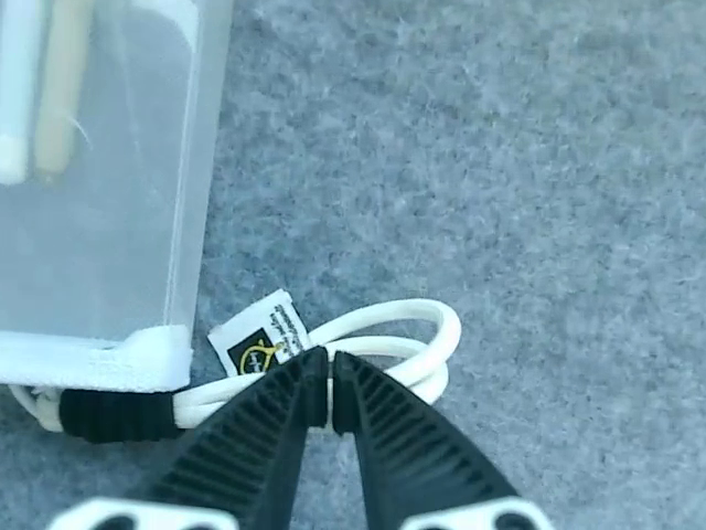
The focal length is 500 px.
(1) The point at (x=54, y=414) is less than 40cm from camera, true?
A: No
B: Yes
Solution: B
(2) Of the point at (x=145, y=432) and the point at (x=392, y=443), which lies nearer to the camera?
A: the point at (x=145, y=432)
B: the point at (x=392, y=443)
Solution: B
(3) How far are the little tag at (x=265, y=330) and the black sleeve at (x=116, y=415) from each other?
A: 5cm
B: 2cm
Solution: A
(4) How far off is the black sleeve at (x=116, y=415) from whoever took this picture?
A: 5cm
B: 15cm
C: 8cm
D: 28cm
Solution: B
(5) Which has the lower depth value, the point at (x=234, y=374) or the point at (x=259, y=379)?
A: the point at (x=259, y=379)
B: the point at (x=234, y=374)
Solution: A
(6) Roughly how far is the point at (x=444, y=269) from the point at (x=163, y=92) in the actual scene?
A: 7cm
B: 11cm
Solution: B
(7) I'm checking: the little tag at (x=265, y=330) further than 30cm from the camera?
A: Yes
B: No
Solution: B
